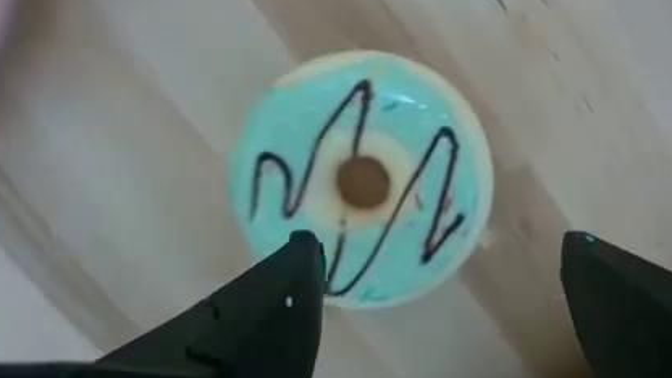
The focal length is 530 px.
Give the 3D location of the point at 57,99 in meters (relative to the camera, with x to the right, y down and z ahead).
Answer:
(-0.096, -0.032, 0.192)

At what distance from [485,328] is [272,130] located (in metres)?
0.108

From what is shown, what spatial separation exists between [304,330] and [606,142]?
0.441ft

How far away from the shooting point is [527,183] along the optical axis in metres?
0.179

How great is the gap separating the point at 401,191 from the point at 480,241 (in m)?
0.048

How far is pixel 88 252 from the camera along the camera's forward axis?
8.06 inches

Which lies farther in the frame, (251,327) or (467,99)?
(467,99)

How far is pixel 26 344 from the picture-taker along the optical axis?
0.712 feet

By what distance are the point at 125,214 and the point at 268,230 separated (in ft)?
0.212

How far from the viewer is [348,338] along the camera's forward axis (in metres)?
0.202

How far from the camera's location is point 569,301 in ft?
0.325

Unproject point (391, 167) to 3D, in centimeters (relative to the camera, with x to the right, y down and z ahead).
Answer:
(1.7, -0.7, 15.6)

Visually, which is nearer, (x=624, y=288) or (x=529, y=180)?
(x=624, y=288)

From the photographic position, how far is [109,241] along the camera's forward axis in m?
0.203

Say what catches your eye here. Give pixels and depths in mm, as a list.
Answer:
- pale-green donut (361, 183): 158 mm

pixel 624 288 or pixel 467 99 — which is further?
pixel 467 99

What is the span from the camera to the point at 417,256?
161mm

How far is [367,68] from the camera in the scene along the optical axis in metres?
0.152
